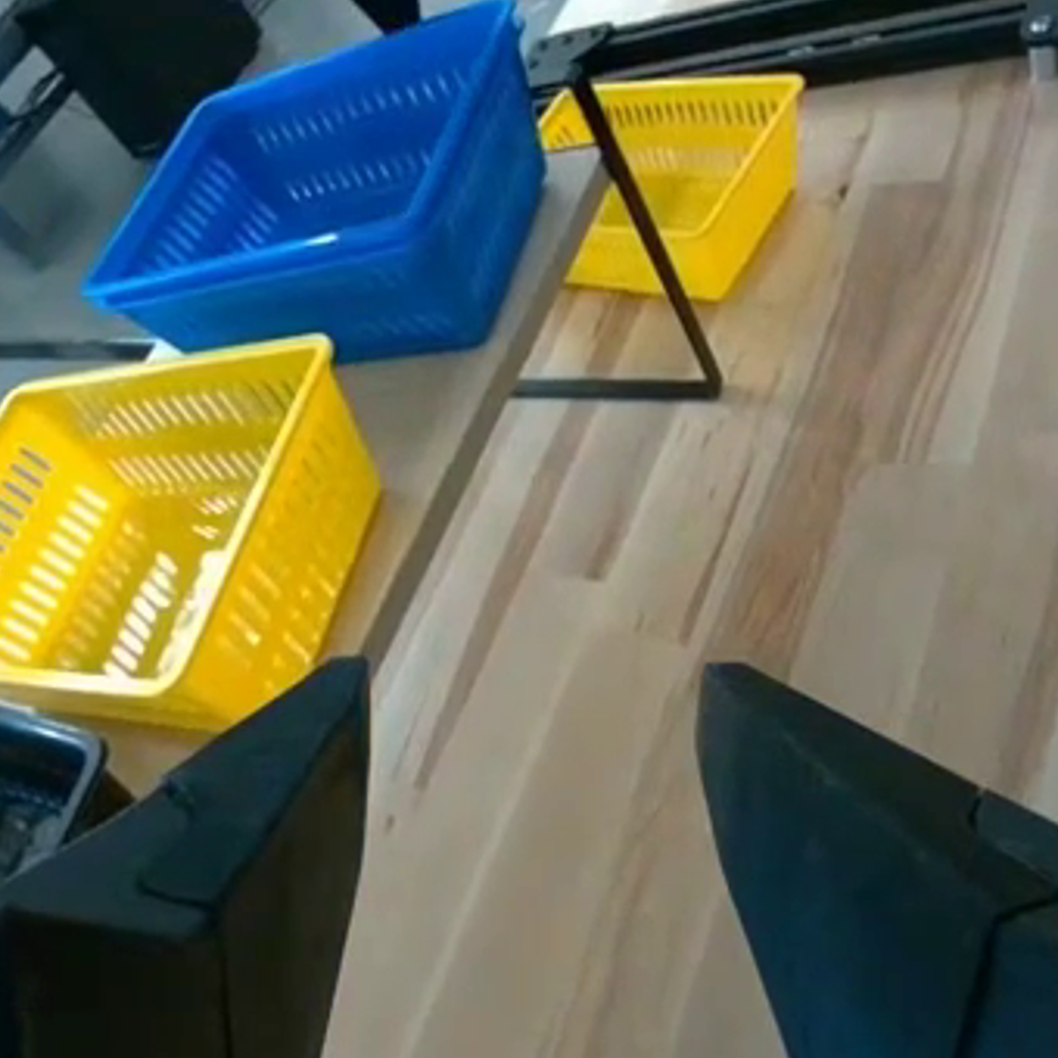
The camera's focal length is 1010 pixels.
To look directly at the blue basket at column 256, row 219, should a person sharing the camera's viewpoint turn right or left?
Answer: left
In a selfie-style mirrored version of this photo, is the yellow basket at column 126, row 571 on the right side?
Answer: yes
